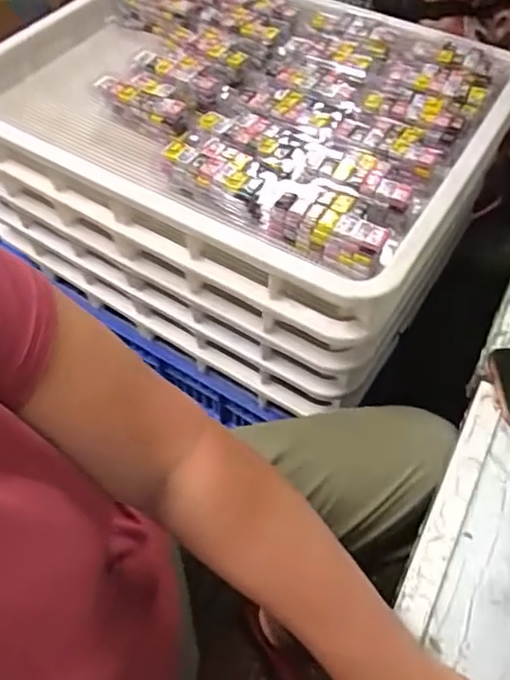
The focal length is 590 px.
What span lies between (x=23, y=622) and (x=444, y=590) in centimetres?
33.5

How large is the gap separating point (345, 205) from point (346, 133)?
4.54 inches

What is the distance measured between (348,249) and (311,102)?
0.724ft

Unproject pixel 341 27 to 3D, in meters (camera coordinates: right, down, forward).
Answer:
(0.117, -0.422, 0.757)

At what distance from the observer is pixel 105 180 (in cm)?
60.8

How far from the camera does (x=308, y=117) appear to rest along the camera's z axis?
0.660 m

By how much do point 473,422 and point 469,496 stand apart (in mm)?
69

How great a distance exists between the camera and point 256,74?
0.726 meters

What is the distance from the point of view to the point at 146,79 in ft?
2.374

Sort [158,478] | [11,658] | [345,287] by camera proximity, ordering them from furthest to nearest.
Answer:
[345,287] → [158,478] → [11,658]

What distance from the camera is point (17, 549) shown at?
0.818ft

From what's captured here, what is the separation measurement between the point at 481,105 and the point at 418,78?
0.270ft

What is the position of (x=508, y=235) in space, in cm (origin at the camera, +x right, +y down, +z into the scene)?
(60.0, -24.8, 136.6)

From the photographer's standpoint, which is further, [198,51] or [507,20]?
[507,20]

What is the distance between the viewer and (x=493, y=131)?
0.656 m

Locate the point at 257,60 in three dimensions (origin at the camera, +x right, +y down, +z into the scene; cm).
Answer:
(0.3, -38.4, 77.2)

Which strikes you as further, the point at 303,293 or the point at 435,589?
the point at 303,293

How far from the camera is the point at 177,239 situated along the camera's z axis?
632mm

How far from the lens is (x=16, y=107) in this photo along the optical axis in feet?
2.538

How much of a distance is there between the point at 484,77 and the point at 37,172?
56.5 cm

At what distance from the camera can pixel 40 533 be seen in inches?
10.35

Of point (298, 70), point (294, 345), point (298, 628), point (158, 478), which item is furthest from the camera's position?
point (298, 70)

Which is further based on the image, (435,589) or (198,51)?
(198,51)
